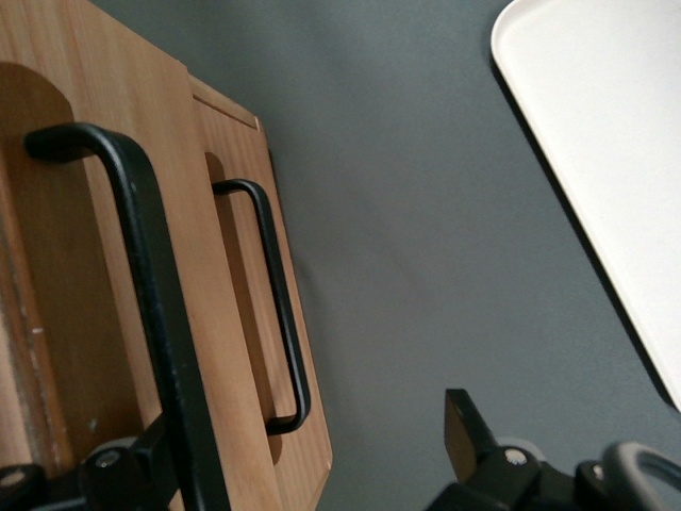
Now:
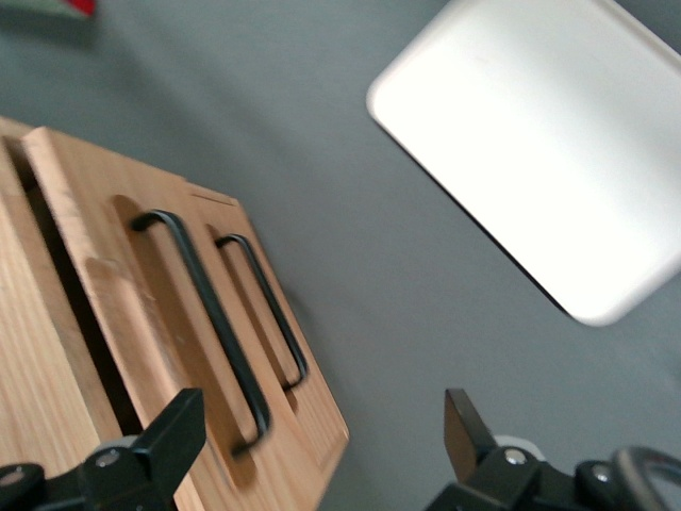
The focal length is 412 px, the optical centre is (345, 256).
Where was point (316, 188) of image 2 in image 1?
[376, 139]
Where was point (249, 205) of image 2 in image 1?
[276, 137]
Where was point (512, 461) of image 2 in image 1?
on the gripper
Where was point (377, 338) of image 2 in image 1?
[403, 361]
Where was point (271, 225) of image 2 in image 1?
[300, 172]
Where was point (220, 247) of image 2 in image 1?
[220, 196]
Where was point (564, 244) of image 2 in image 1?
out of view
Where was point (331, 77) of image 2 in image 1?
out of view
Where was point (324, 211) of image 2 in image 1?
[378, 173]
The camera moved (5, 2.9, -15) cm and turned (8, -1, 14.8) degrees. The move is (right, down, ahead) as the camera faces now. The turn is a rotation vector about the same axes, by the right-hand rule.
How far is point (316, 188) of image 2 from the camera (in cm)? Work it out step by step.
In image 1: (376, 139)
Lens distortion: small
Without the rotation = (376, 139) rotated by (-8, 1, -14.8) degrees = (359, 194)
Shift in x = 359 - 316 = 43 px
Pixels from centre = 359 - 345 = 14 px
Depth = (focal length × move right - pixels from centre × move ahead) / shift = (412 × 5 - 14 × (-15)) / 43 = (2060 - (-210)) / 43 = 2270 / 43 = 52.8 cm
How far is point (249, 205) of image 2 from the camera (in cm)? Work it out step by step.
In image 1: (276, 137)
Lens distortion: small
Without the rotation = (276, 137) rotated by (-8, 1, -14.8) degrees = (265, 217)
Shift in x = 265 - 249 = 16 px
Pixels from centre = 265 - 345 = -80 px
Depth = (focal length × move right - pixels from centre × move ahead) / shift = (412 × 5 - (-80) × (-15)) / 16 = (2060 - 1200) / 16 = 860 / 16 = 53.8 cm
